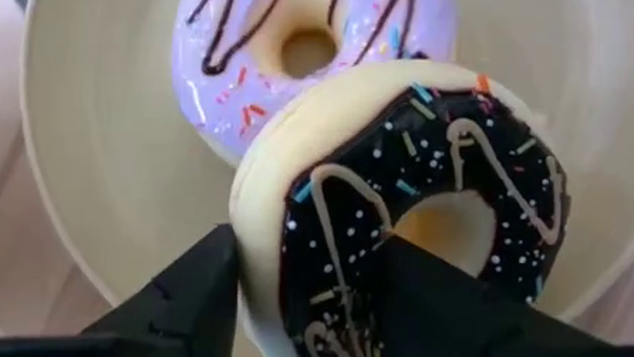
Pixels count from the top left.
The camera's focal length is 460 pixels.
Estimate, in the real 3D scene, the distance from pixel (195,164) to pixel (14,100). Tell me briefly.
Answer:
Around 3.4 inches.
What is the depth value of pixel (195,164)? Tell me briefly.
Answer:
It's 6.6 inches away.
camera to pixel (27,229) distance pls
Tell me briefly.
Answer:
7.0 inches from the camera.
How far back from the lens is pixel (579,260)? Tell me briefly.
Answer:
Its depth is about 5.7 inches.
